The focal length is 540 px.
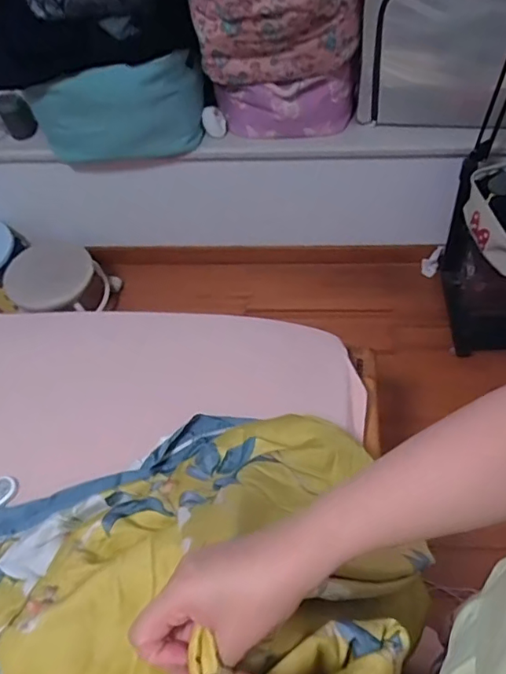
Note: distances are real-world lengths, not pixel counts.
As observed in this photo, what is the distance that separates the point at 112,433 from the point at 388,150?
1.064 meters

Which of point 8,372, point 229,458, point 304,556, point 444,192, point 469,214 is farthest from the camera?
point 444,192

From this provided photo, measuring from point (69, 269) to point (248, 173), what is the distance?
0.615 meters

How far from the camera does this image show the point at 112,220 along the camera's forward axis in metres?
1.853

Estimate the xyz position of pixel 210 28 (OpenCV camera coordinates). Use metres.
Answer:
(-0.091, -0.701, 1.294)

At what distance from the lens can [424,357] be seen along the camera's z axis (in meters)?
1.525

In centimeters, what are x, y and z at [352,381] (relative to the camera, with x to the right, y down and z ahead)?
(20.5, 9.3, 107.9)

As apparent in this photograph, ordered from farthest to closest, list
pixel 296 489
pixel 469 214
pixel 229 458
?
pixel 469 214
pixel 229 458
pixel 296 489

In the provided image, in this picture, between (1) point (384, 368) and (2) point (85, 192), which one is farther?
(2) point (85, 192)

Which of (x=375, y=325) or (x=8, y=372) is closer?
(x=8, y=372)

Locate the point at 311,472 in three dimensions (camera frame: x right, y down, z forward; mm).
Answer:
(88, 200, 772)

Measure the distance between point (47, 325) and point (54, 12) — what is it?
0.695m

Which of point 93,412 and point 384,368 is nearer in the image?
point 93,412

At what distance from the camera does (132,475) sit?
95.8 cm

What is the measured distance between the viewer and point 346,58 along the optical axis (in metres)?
1.338

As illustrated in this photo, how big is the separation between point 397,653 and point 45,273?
60.15 inches

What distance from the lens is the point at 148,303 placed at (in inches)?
75.56

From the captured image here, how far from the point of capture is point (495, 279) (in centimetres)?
143.3

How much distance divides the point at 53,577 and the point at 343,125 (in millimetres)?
1308

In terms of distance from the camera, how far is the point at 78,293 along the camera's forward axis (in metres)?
1.729

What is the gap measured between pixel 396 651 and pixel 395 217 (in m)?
1.491

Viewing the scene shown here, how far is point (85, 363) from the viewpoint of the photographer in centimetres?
125.2

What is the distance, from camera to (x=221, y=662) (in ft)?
1.162
